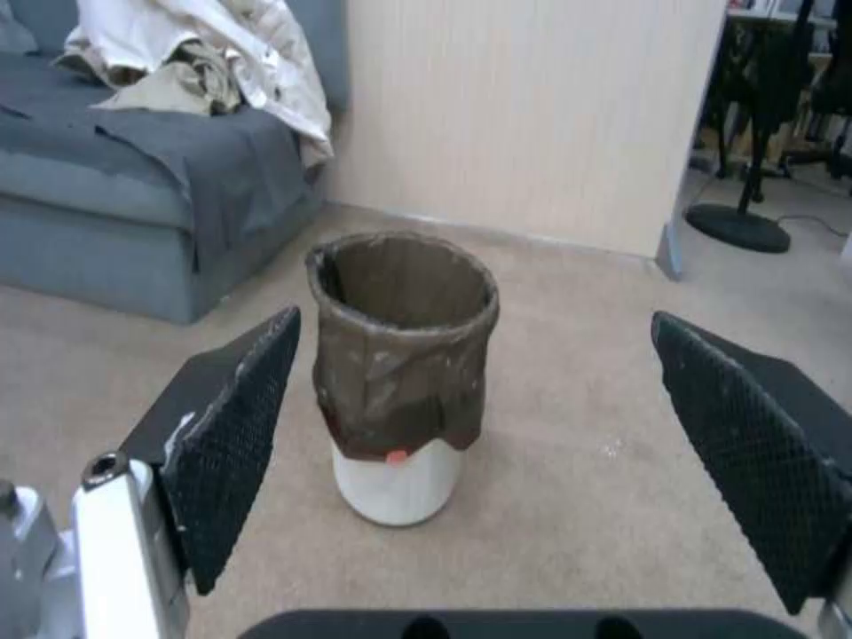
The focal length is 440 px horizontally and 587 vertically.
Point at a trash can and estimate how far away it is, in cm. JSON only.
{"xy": [401, 372], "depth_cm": 48.2}
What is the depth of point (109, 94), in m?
1.011
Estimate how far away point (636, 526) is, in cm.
63.2
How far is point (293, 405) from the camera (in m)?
0.751
